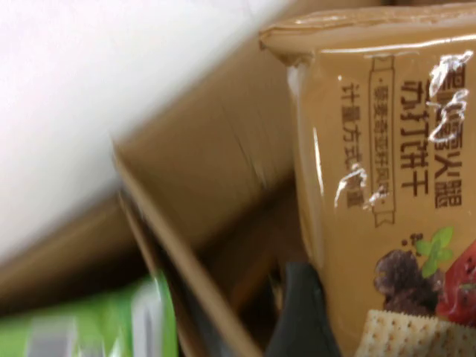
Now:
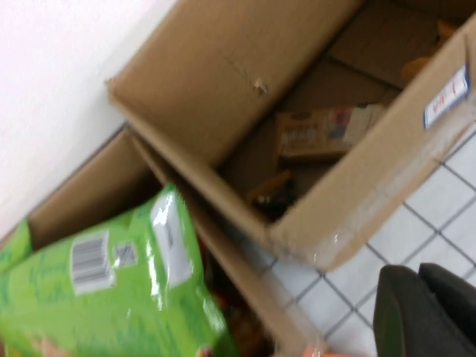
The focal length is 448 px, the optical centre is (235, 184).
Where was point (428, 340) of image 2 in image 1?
on the gripper
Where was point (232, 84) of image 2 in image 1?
[235, 170]
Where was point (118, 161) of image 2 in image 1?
[98, 230]
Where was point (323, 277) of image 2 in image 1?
out of view
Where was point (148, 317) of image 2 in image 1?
out of view
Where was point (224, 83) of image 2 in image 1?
[228, 168]
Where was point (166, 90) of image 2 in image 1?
[169, 165]
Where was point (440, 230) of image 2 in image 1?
out of view
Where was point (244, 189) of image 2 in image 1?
[222, 279]
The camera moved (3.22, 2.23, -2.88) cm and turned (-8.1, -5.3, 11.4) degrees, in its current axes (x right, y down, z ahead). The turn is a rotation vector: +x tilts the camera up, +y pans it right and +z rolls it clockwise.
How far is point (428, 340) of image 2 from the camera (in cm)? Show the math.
Same point in image 1: it moves with the camera, so can't triangulate
Depth by eye ≈ 7.8 cm
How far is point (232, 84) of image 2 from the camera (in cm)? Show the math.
Same point in image 1: (235, 170)
Lens distortion: small
Without the rotation = (235, 170) rotated by (8.1, 5.3, -11.4) degrees = (267, 102)
Shift in x = 267 - 232 = 35 px
Pixels from centre = 267 - 235 = 32 px
Depth = (focal length × move right - pixels from centre × move ahead) / shift = (448 × 3.22 - 32 × (-2.88)) / 35 = (1442.56 - (-92.16)) / 35 = 1534.72 / 35 = 43.8 cm
